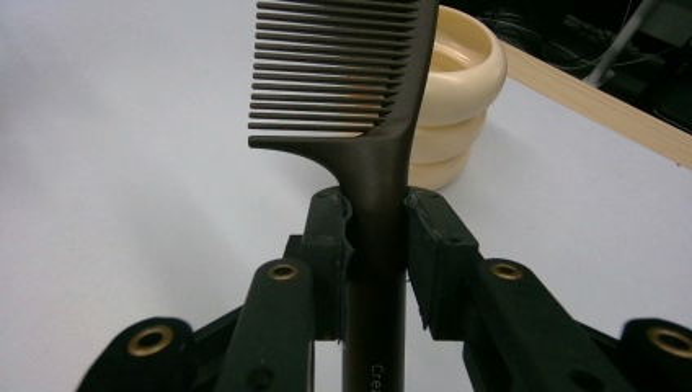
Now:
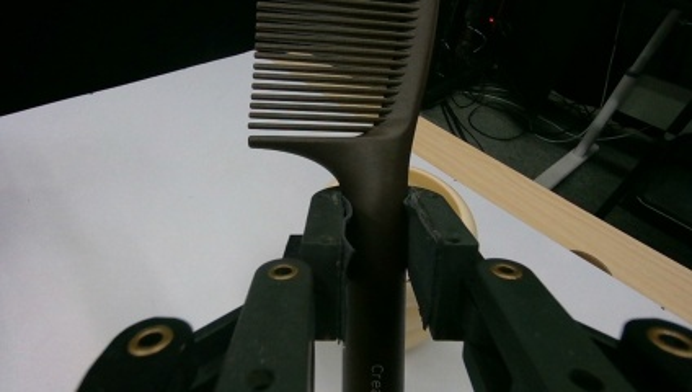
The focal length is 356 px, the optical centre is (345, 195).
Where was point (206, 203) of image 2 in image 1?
[225, 75]
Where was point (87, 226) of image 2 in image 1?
[109, 94]
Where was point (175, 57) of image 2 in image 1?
out of view
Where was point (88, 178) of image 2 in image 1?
[103, 54]
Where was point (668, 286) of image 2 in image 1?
[682, 153]
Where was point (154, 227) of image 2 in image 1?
[175, 95]
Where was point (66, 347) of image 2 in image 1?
[106, 188]
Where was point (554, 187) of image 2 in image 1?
hidden
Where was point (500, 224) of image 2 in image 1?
[519, 95]
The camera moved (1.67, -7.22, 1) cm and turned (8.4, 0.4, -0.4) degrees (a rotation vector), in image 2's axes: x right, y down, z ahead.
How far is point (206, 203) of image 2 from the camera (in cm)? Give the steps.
Match in image 1: (225, 75)
Lens distortion: small
Corrected for the turn = (225, 75) rotated by (-8.4, -0.4, 0.4) degrees = (227, 130)
Shift in y = 130 − 203 = -73 px
Pixels from centre = 130 − 195 = -65 px
Depth = (focal length × move down − pixels from centre × move ahead) ÷ shift = (356 × (-7.22) − (-65) × 1) ÷ (-73) = (-2570.32 − (-65)) ÷ (-73) = -2505.32 ÷ (-73) = 34.3 cm
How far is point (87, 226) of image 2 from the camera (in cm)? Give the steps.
Match in image 1: (109, 94)
Lens distortion: small
Corrected for the turn = (109, 94) rotated by (-8.4, -0.4, 0.4) degrees = (113, 147)
Shift in y = 147 − 226 = -79 px
Pixels from centre = 147 − 195 = -48 px
Depth = (focal length × move down − pixels from centre × move ahead) ÷ shift = (356 × (-7.22) − (-48) × 1) ÷ (-79) = (-2570.32 − (-48)) ÷ (-79) = -2522.32 ÷ (-79) = 31.9 cm
